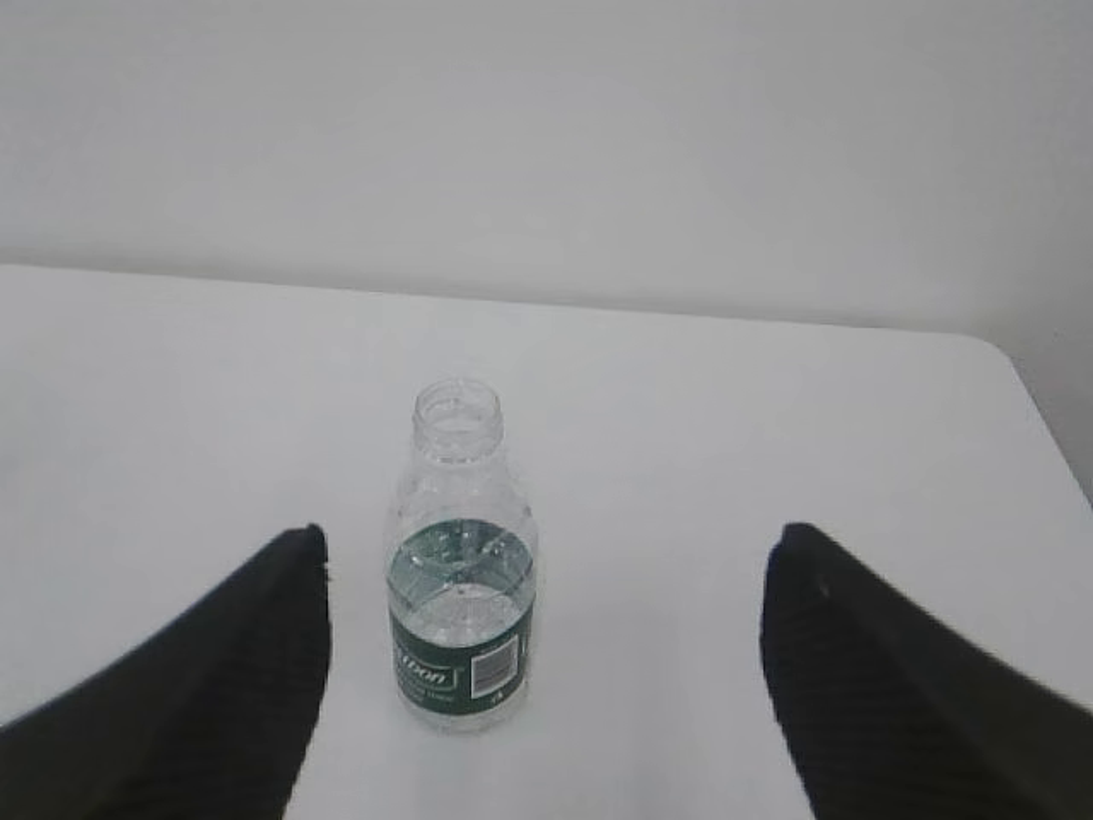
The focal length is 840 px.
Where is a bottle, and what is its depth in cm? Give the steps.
Position in the image: (461, 579)
Edges: (386, 553), (537, 553)
Size in pixels = 537 - 386 = 151 px
True size ~ 5.5 cm
Distance = focal length * true size / size in pixels = 840 * 5.5 / 151 = 30.6 cm
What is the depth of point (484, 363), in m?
0.56
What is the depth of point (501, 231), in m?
0.59
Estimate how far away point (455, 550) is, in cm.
29.5
